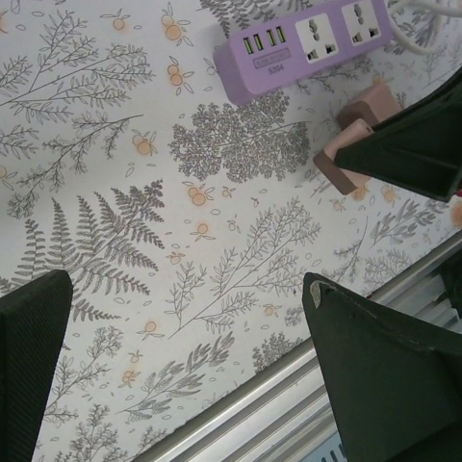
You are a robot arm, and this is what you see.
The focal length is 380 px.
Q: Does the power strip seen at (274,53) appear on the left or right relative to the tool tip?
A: right
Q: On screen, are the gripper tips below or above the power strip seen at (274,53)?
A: below
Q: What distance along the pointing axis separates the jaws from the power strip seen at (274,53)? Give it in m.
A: 0.213 m
